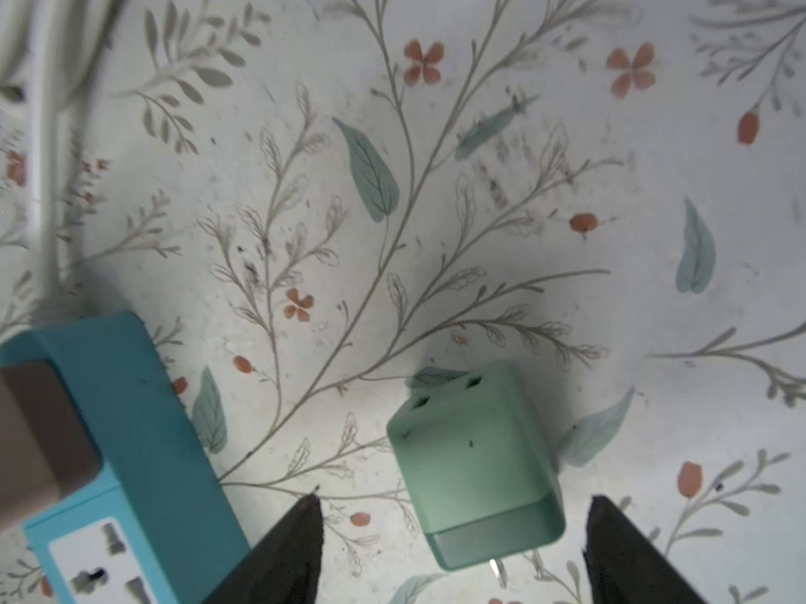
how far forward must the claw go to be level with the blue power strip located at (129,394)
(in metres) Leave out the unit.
0.046
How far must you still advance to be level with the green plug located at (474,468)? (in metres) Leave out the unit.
0.013
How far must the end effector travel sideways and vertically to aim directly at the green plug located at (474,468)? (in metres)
0.007 to the right; 0.001 up
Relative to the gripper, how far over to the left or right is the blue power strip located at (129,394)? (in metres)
0.115 to the left
